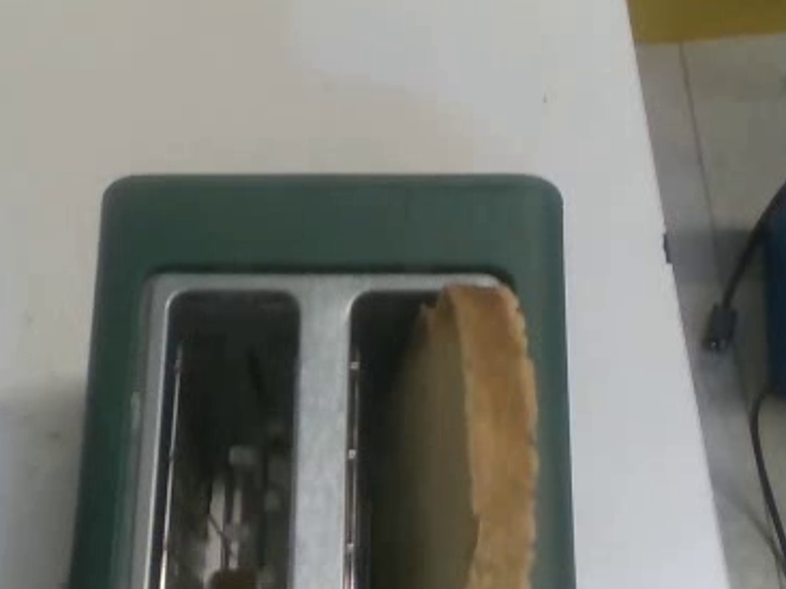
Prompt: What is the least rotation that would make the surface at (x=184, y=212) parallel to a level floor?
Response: approximately 3°

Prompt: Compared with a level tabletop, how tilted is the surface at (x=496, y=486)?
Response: approximately 8°

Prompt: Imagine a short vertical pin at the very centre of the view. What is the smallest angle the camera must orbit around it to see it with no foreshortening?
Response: approximately 66°

